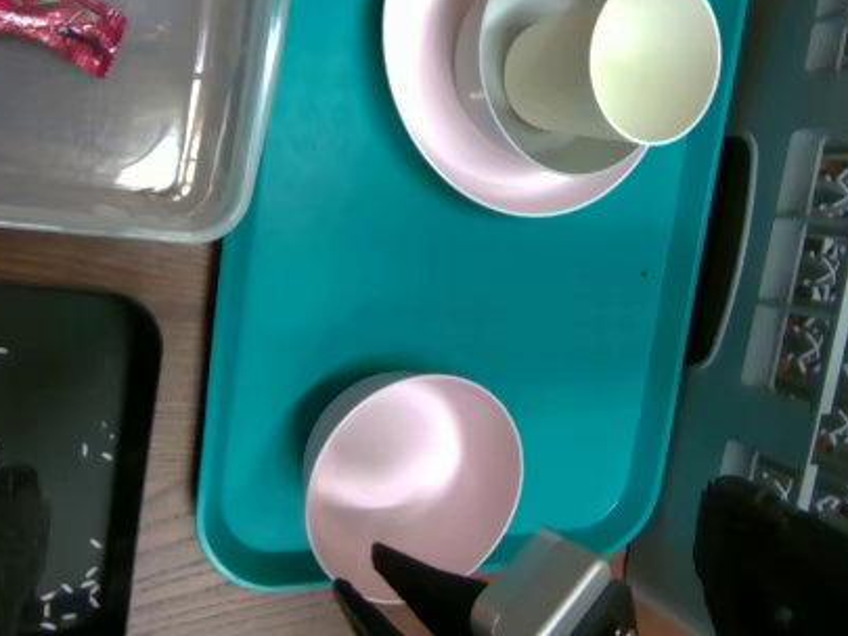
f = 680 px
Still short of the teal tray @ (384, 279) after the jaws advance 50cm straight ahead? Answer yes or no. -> No.
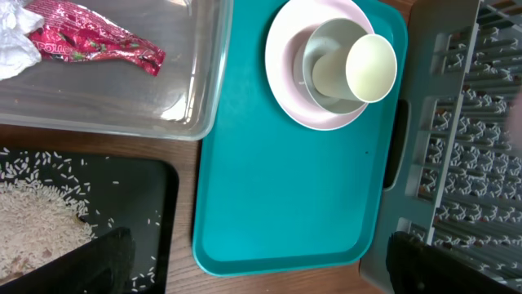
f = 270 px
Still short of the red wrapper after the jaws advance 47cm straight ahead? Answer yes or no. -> No.
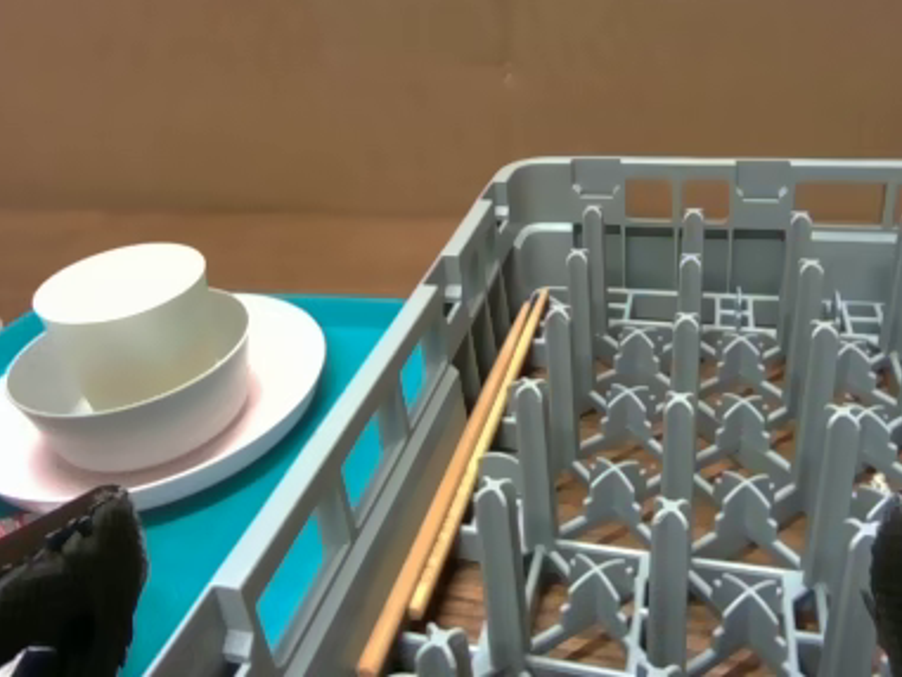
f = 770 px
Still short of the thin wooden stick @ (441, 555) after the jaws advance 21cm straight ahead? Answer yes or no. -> No.
